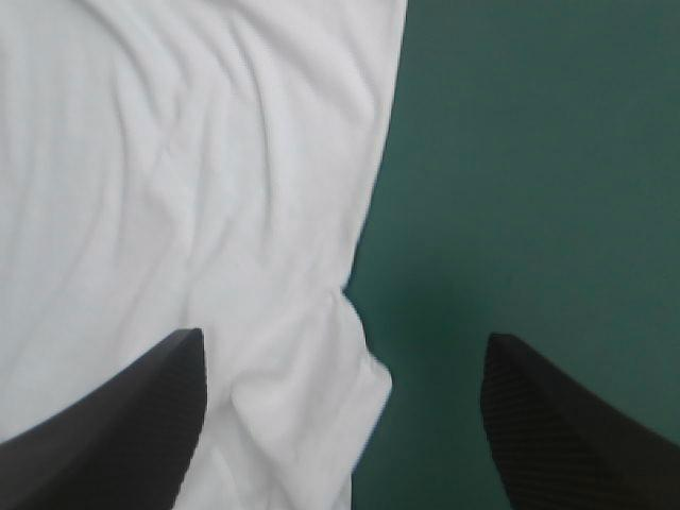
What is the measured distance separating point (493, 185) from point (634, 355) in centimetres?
13.0

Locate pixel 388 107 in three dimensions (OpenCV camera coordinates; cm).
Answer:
(3.3, -8.3, 35.5)

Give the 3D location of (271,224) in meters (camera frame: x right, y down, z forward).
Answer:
(-0.046, -0.004, 0.360)

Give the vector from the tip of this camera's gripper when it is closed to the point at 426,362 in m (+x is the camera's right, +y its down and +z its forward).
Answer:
(0.054, 0.051, 0.209)

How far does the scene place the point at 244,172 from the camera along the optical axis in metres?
0.366

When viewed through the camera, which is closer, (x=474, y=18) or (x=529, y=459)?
(x=529, y=459)

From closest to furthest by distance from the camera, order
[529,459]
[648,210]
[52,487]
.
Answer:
[52,487] < [529,459] < [648,210]

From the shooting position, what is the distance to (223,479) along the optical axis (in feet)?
1.109

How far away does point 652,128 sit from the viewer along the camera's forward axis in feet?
1.063

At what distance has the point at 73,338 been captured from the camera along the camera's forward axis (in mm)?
371

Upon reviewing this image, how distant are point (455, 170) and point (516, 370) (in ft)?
0.838

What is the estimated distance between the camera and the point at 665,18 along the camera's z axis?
330 millimetres

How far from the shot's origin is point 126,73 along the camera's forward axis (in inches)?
15.18

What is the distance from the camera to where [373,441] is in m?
0.331

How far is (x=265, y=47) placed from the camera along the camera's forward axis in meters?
0.373

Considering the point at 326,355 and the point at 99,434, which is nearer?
the point at 99,434

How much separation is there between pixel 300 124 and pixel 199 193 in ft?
0.282

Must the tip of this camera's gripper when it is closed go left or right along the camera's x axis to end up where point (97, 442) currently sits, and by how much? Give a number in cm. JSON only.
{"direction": "left", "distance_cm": 3.5}

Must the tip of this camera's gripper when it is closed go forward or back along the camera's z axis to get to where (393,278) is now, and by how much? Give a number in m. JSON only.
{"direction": "forward", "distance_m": 0.219}

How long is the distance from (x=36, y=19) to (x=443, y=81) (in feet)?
1.011

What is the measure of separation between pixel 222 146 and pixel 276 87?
56 mm

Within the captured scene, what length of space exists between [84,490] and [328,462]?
0.281 m

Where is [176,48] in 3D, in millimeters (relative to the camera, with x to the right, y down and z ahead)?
(-117, -132, 383)

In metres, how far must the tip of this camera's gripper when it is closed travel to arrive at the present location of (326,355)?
0.218

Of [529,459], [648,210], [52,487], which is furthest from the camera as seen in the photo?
[648,210]

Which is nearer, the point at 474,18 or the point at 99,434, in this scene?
the point at 99,434

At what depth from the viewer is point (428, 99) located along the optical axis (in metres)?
0.352
